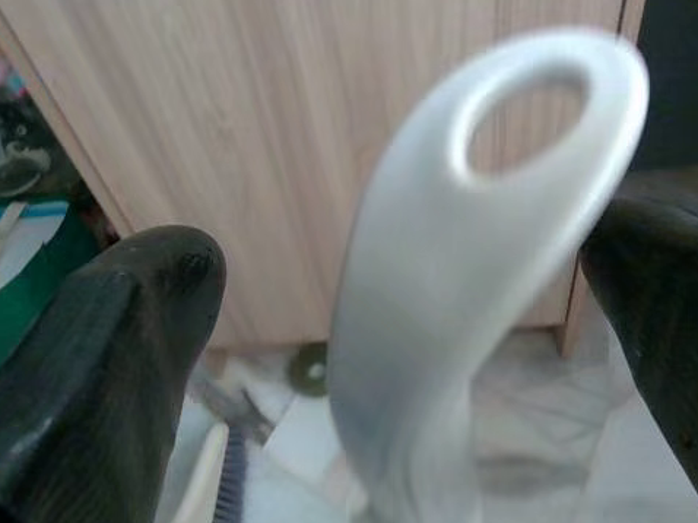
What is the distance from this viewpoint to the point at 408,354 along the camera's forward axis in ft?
0.25

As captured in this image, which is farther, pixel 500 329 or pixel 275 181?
pixel 275 181

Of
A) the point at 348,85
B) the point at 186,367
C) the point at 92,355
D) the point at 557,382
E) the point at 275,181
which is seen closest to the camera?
the point at 92,355

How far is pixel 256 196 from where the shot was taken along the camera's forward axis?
2.244 ft

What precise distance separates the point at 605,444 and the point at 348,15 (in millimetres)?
659

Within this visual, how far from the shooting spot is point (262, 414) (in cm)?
93.2

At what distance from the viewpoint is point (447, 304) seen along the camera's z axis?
0.235 ft

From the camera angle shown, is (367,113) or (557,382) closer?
(367,113)

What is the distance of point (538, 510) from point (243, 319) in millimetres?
475

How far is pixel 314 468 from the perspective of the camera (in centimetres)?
85.6

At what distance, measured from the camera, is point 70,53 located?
560 mm

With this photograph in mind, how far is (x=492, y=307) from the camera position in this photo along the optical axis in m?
0.07

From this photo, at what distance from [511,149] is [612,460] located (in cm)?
46.6

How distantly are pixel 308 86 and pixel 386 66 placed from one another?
0.08m

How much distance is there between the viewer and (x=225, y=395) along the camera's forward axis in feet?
3.17

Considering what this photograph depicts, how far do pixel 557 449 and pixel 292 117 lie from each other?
57.8 centimetres

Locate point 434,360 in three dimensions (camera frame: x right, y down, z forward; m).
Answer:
(0.011, 0.012, 0.074)

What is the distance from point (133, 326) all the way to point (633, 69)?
0.221ft

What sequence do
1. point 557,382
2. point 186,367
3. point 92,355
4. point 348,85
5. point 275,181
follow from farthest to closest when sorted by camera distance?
point 557,382, point 275,181, point 348,85, point 186,367, point 92,355

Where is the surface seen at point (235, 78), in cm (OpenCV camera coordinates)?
(-11.1, -17.8, 57.2)

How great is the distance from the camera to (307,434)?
2.939ft

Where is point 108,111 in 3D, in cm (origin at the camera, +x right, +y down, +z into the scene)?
(-25.0, -15.5, 60.8)

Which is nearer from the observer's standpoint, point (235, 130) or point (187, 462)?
point (235, 130)
